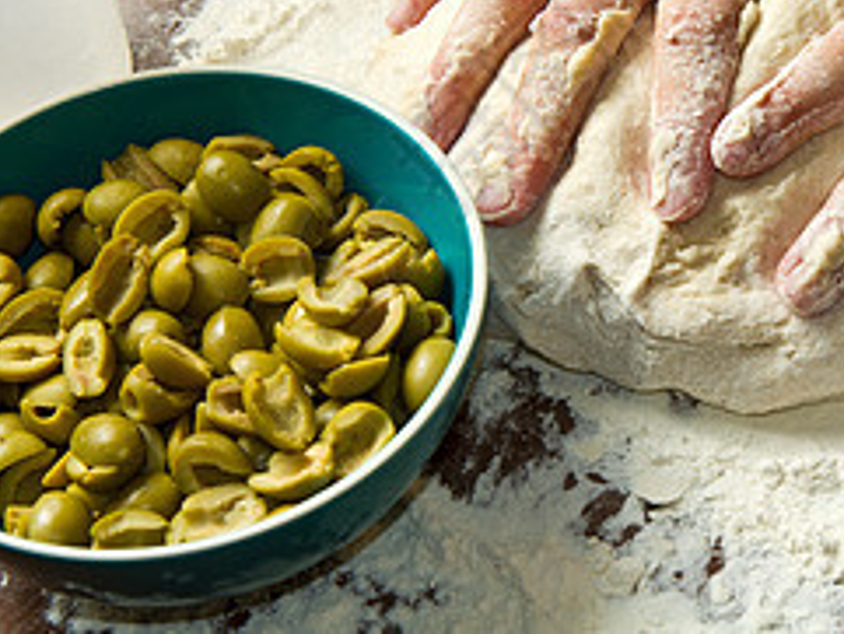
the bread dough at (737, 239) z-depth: 814 mm.
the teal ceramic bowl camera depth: 833 mm.
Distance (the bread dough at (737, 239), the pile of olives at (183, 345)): 164 mm.
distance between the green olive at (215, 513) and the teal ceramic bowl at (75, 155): 140 mm.
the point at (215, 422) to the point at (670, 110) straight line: 167 mm.
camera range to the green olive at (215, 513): 742 mm.
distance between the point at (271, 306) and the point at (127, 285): 41 mm.
